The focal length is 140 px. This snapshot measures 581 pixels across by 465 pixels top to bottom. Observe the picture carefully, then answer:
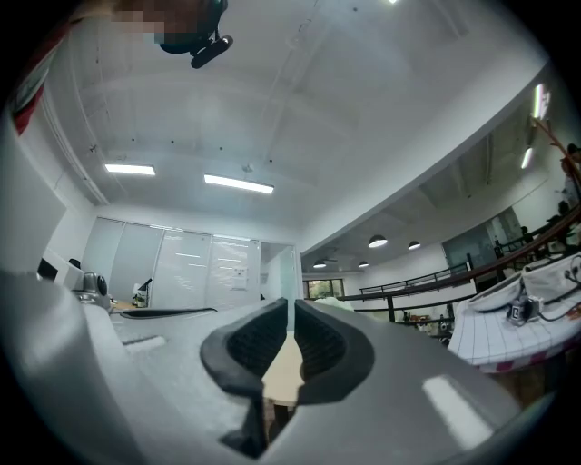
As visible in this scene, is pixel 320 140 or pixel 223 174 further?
pixel 223 174

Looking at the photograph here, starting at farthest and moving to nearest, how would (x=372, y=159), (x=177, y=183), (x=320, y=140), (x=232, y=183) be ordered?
(x=177, y=183)
(x=320, y=140)
(x=232, y=183)
(x=372, y=159)

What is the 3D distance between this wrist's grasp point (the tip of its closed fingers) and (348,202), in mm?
2546

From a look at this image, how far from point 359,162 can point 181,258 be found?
401.0 centimetres

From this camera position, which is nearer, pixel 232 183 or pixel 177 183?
pixel 232 183

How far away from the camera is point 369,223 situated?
17.841 feet

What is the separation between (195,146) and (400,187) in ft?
12.211

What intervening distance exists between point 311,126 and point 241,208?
2.599 metres

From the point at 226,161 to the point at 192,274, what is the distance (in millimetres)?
2536

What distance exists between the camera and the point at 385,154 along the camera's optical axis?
1.669m

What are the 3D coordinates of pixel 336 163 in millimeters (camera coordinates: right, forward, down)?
(976, 2765, -1510)

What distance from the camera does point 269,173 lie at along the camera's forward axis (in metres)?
3.072

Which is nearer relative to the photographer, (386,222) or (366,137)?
(366,137)

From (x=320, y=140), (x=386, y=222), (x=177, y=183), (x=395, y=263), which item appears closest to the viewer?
(x=320, y=140)

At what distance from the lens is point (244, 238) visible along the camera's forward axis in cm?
321.4

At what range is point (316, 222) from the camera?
3.267 m

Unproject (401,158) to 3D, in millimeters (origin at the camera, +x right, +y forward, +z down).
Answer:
(1480, 1424, -997)

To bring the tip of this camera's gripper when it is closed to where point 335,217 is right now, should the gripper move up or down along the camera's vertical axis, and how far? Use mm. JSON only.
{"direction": "up", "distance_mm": 345}

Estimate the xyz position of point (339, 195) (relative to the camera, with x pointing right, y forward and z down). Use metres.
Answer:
(0.938, 2.607, -0.730)

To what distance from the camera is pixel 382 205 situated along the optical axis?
179.2 centimetres

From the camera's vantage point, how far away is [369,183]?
193.5 cm

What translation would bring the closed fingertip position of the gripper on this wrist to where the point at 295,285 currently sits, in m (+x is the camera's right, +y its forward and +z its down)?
(0.091, 3.202, 1.292)

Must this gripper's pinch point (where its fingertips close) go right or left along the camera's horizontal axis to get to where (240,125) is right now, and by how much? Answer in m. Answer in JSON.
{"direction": "left", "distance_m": 0.962}

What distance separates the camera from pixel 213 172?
282.3cm

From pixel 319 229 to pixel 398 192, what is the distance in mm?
1855

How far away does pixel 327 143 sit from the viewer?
8.282ft

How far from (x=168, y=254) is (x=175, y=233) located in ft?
1.651
